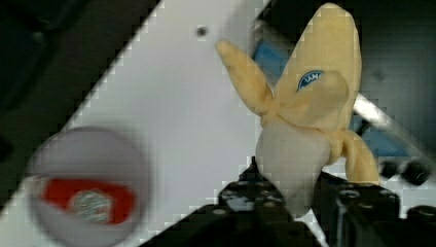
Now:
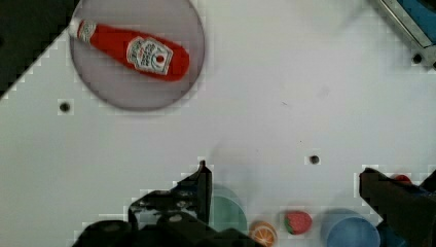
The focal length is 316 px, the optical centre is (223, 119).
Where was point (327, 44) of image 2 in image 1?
out of view
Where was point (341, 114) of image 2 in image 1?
out of view
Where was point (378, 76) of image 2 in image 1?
out of view
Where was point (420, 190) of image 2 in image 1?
on the gripper
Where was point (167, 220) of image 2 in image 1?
on the gripper
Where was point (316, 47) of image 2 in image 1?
out of view
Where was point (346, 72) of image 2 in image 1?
out of view
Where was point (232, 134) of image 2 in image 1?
out of view
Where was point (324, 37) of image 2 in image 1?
out of view
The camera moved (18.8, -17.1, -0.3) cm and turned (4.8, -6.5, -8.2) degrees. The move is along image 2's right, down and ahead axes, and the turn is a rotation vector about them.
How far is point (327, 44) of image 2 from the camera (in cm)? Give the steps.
Match in image 1: out of view, so can't triangulate
Estimated depth ≈ 53.7 cm
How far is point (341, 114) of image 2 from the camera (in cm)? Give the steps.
Match in image 1: out of view, so can't triangulate
Estimated depth ≈ 53.8 cm
